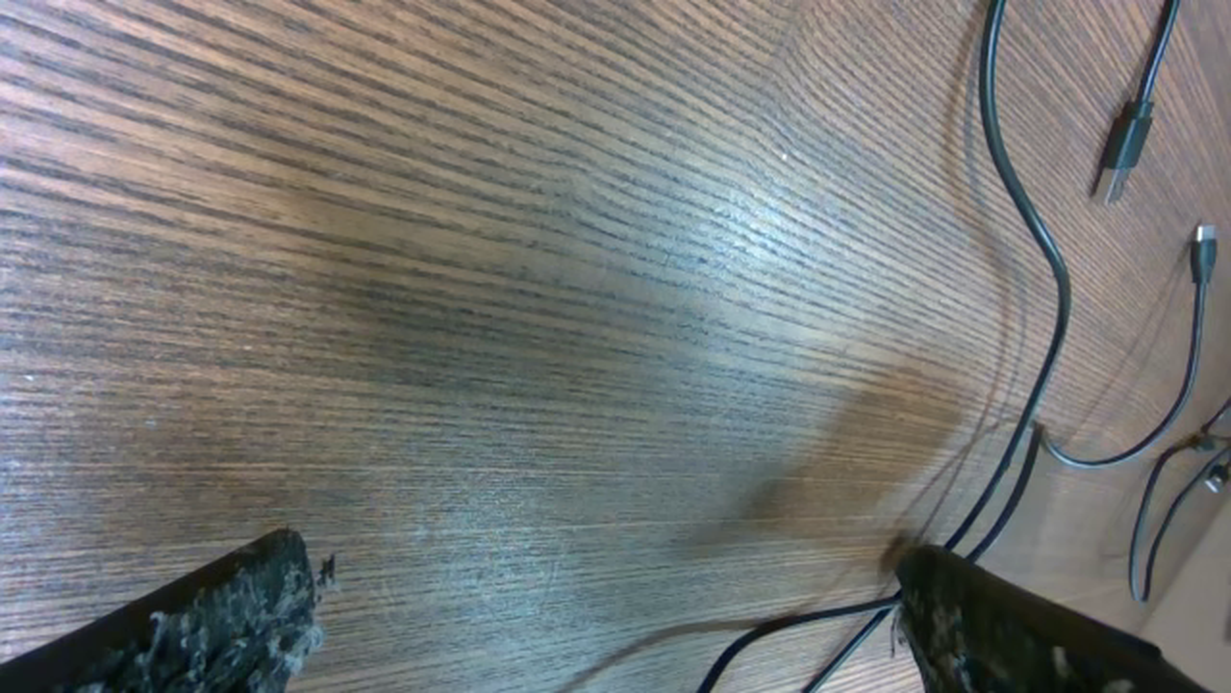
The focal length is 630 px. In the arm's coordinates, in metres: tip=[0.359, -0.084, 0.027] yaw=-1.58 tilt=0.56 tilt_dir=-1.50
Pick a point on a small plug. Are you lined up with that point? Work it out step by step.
Small plug: at (1130, 128)
Where the gripper would land: (504, 443)
Error right in the image ≈ 0.233 m
Error up in the image ≈ 0.056 m
Image right, in the arm's axes = (cos(yaw), sin(yaw)) = (cos(-1.58), sin(-1.58)) = (-0.009, -1.000)
Image up, in the arm's axes = (-sin(yaw), cos(yaw)) = (1.000, -0.009)
Move = error right · image right + error up · image up = 0.233 · (-0.009, -1.000) + 0.056 · (1.000, -0.009) = (0.054, -0.234) m
Goal = tip + move = (0.359, -0.084) + (0.054, -0.234) = (0.413, -0.318) m
Length of the move = √(0.054² + (-0.234)²) = 0.240 m
Lined up (within 0.02 m)? 0.240 ≥ 0.02, so no
